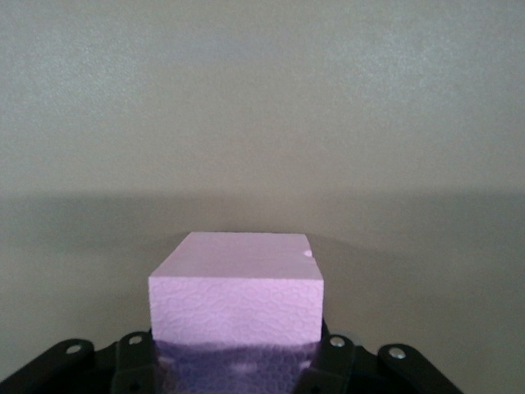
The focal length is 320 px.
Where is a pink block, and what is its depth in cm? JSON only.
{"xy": [230, 289], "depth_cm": 10.7}
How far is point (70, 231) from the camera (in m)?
0.176
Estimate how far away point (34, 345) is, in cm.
19.0
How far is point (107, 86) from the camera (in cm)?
16.1
